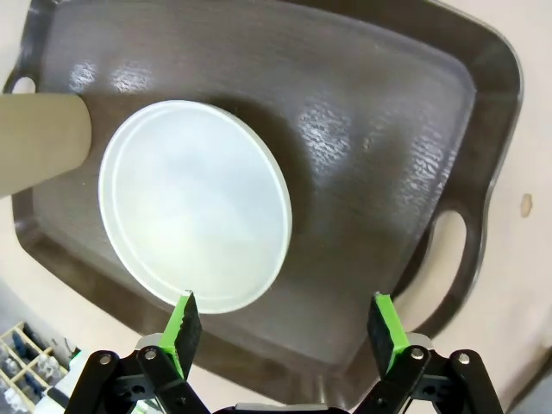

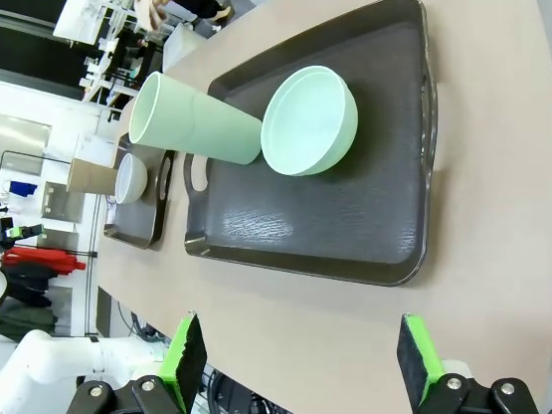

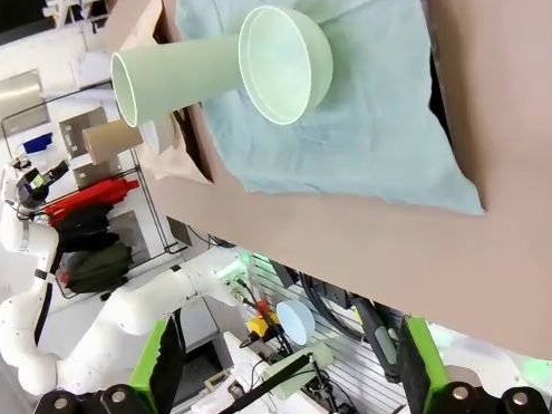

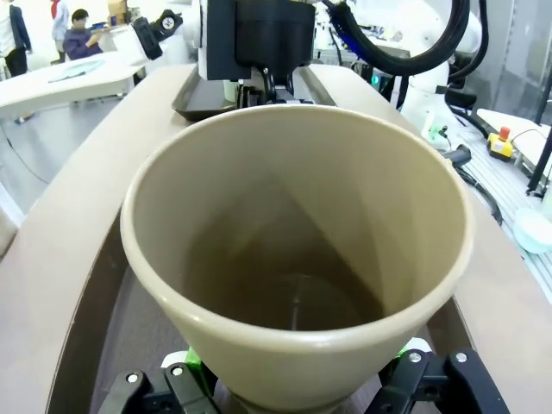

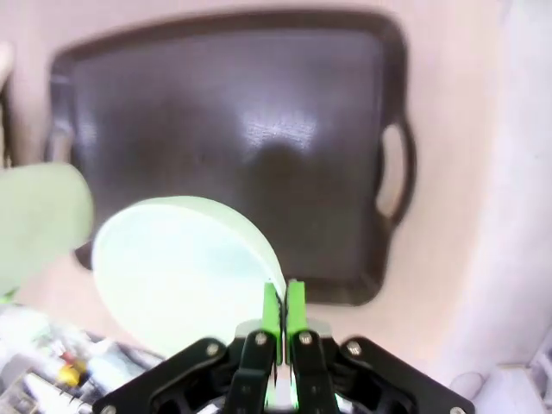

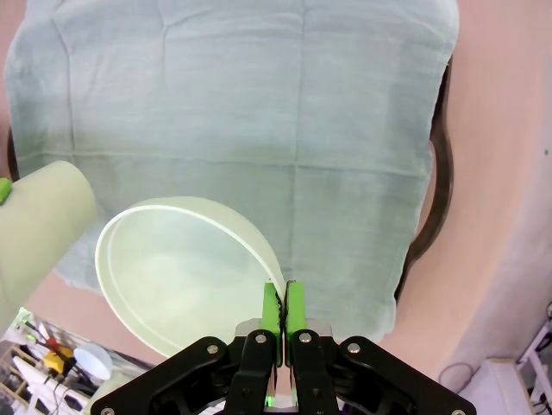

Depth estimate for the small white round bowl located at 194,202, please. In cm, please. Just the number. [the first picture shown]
20.0
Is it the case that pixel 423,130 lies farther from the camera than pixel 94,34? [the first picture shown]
No
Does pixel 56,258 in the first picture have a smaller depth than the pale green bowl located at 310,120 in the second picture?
Yes
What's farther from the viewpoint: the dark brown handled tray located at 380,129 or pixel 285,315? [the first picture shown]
pixel 285,315
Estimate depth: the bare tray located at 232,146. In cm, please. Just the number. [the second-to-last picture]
30.3
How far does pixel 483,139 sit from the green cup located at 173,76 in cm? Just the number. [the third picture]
29.8
